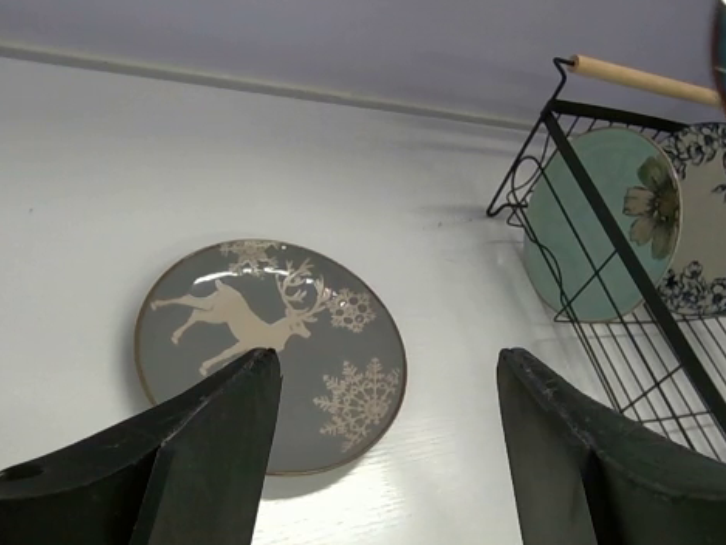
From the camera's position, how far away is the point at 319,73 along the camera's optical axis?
2.442ft

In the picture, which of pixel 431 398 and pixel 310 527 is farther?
pixel 431 398

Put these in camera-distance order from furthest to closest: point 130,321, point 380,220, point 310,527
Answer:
point 380,220 → point 130,321 → point 310,527

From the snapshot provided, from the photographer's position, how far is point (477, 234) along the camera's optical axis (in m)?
0.67

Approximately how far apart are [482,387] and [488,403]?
15mm

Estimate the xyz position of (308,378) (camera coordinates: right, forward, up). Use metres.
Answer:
(-0.041, 0.468, -0.082)

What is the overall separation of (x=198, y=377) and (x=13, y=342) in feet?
0.40

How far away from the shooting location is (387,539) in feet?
1.37

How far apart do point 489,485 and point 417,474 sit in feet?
0.21

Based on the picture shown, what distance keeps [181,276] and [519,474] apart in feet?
1.31

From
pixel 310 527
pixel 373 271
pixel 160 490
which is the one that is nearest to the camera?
pixel 160 490

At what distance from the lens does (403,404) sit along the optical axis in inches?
19.45

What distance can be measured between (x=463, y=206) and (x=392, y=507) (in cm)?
37.2

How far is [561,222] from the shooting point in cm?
61.7

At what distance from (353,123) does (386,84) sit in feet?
0.31

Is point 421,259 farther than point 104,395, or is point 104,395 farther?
point 421,259

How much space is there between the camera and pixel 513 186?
70.3cm

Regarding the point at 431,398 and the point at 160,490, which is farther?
the point at 431,398

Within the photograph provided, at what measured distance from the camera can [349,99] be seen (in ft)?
2.50

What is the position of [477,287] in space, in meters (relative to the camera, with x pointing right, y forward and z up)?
(0.118, 0.617, -0.015)

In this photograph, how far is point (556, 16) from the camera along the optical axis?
76.5 centimetres

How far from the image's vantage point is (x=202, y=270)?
0.49 m

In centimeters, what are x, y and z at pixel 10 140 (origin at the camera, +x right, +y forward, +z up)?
(-29.5, 53.2, 11.1)
